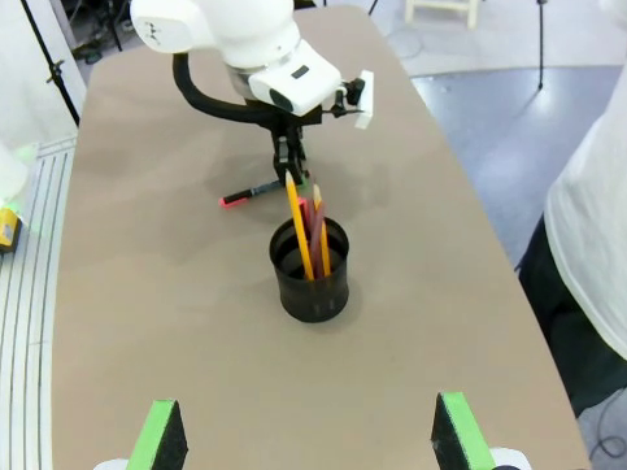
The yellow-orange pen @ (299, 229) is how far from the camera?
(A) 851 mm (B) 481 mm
(B) 481 mm
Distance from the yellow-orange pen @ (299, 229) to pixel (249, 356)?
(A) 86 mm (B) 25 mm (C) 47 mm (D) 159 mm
(D) 159 mm
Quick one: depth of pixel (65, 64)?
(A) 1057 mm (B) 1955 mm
(B) 1955 mm
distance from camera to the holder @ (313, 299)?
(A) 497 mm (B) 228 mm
(A) 497 mm
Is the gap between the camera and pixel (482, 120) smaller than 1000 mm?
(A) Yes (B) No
(B) No
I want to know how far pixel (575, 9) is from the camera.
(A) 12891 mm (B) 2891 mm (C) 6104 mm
(B) 2891 mm
